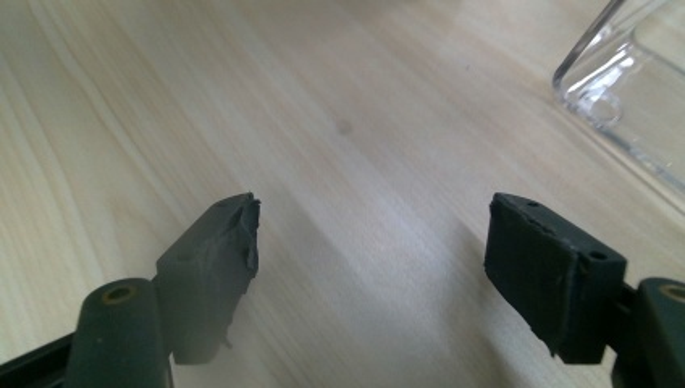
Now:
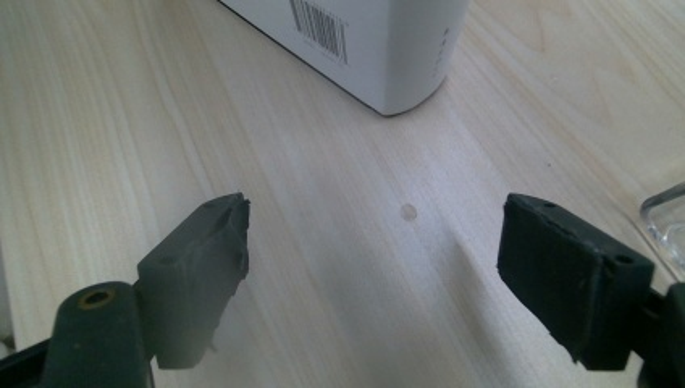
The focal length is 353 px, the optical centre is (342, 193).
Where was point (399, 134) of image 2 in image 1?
[324, 63]
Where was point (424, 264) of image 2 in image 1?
[369, 171]
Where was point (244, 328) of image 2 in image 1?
hidden
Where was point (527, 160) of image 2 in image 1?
[447, 67]
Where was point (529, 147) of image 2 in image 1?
[446, 56]
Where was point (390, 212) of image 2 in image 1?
[326, 131]
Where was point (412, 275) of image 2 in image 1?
[359, 184]
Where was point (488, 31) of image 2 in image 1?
out of view
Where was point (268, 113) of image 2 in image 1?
[187, 65]
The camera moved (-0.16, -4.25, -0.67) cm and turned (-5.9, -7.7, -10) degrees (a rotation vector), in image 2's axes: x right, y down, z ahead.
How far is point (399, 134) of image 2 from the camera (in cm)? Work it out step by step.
Same point in image 1: (324, 63)
Lens distortion: small
With the camera's turn undone = (324, 63) rotated by (5.9, 7.7, 10) degrees = (399, 22)
Shift in y = 22 − 134 = -112 px
Pixels from centre = 22 − 193 = -171 px
Depth = (focal length × move down − pixels from centre × move ahead) ÷ shift = (353 × (-4.25) − (-171) × (-0.67)) ÷ (-112) = (-1500.25 − 114.57) ÷ (-112) = -1614.82 ÷ (-112) = 14.4 cm
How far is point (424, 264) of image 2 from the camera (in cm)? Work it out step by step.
Same point in image 1: (369, 171)
Lens distortion: small
With the camera's turn undone = (369, 171) rotated by (5.9, 7.7, 10) degrees = (425, 143)
Shift in y = 143 − 264 = -121 px
Pixels from centre = 143 − 193 = -50 px
Depth = (focal length × move down − pixels from centre × move ahead) ÷ shift = (353 × (-4.25) − (-50) × (-0.67)) ÷ (-121) = (-1500.25 − 33.5) ÷ (-121) = -1533.75 ÷ (-121) = 12.7 cm
